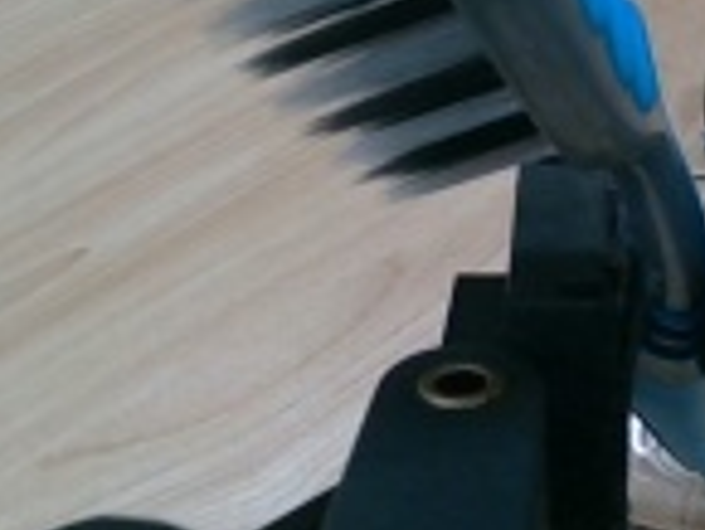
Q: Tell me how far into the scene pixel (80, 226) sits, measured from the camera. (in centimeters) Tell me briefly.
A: 31.9 centimeters or so.
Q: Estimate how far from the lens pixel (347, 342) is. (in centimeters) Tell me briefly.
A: Depth: 26.8 centimeters.
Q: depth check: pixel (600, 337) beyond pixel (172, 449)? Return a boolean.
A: False
